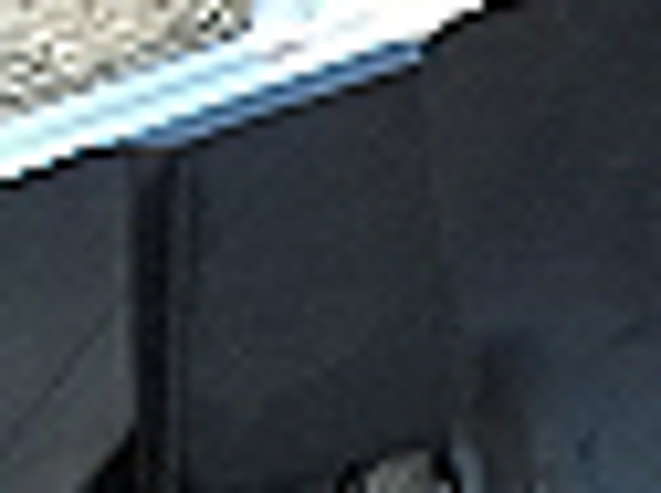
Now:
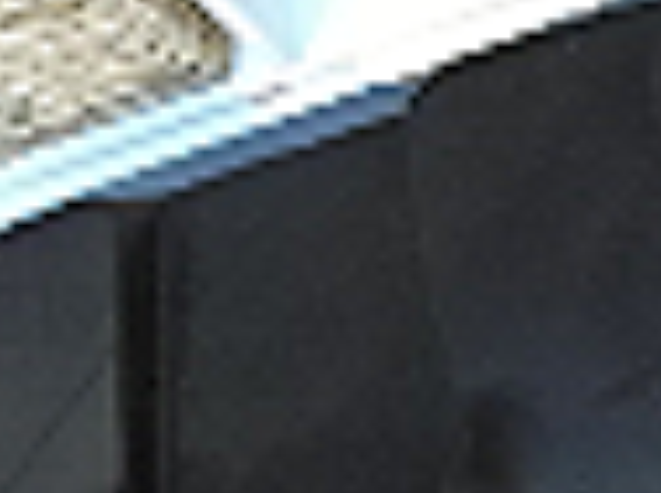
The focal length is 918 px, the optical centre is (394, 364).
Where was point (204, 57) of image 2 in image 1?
[225, 5]
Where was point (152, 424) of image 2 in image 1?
[163, 367]
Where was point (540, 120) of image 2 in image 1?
[556, 67]
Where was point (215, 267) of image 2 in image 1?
[228, 214]
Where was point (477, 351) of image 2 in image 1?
[487, 294]
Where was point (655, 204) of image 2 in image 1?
out of view
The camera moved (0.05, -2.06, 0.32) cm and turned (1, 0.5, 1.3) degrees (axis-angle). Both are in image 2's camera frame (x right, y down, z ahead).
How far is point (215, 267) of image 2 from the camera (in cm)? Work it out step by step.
Match in image 1: (228, 214)
Lens distortion: small
Without the rotation = (228, 214) rotated by (-1, -0.5, -1.3) degrees = (217, 234)
Parallax in y = 234 - 267 = -33 px
Pixels from centre = 234 - 364 = -130 px
Depth = (focal length * move down - pixels from centre * move ahead) / parallax = (918 * (-2.06) - (-130) * 0.32) / (-33) = (-1891.08 - (-41.6)) / (-33) = -1849.48 / (-33) = 56.0 cm
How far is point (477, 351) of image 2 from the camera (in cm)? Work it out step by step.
Match in image 1: (487, 294)
Lens distortion: small
Without the rotation = (487, 294) rotated by (-1, -0.5, -1.3) degrees = (477, 308)
Parallax in y = 308 - 351 = -43 px
Pixels from centre = 308 - 364 = -56 px
Depth = (focal length * move down - pixels from centre * move ahead) / parallax = (918 * (-2.06) - (-56) * 0.32) / (-43) = (-1891.08 - (-17.92)) / (-43) = -1873.16 / (-43) = 43.6 cm
